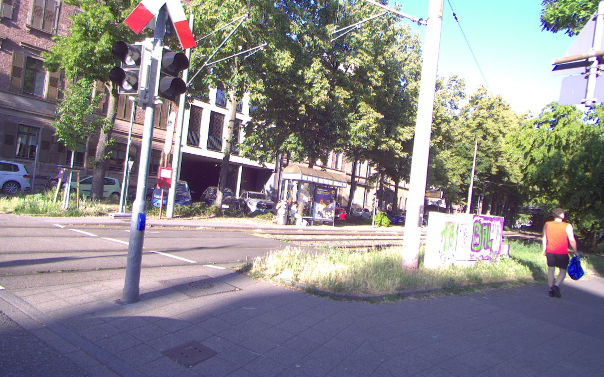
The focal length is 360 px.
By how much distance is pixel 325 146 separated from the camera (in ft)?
68.0

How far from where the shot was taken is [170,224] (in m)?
12.0

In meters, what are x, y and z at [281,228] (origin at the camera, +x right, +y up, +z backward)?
(-0.92, -1.69, -15.76)

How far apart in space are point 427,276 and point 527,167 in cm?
2069

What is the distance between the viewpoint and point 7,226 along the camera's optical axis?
8.23 metres

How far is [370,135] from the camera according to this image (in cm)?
2212

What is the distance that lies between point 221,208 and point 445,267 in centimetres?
1101

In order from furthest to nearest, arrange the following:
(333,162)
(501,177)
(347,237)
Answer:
(501,177) → (333,162) → (347,237)

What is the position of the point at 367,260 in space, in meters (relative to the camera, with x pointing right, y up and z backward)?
(1.33, -1.42, -7.26)

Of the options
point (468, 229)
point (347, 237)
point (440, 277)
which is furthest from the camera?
point (347, 237)

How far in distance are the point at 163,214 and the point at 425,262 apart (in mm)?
10609

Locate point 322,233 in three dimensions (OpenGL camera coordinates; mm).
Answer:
(996, -2046, -16957)

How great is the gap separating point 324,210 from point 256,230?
7.04 metres

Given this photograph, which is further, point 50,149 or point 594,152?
point 50,149

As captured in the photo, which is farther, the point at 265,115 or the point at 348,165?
the point at 348,165

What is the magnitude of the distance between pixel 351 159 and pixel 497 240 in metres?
31.1

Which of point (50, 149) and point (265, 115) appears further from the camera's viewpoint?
point (50, 149)

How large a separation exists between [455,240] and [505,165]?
36.5 meters

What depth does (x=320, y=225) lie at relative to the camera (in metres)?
21.4

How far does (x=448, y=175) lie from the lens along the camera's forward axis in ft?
139

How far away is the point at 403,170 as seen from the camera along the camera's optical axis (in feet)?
129

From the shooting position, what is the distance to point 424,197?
7.41m

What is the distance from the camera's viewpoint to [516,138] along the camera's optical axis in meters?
24.8
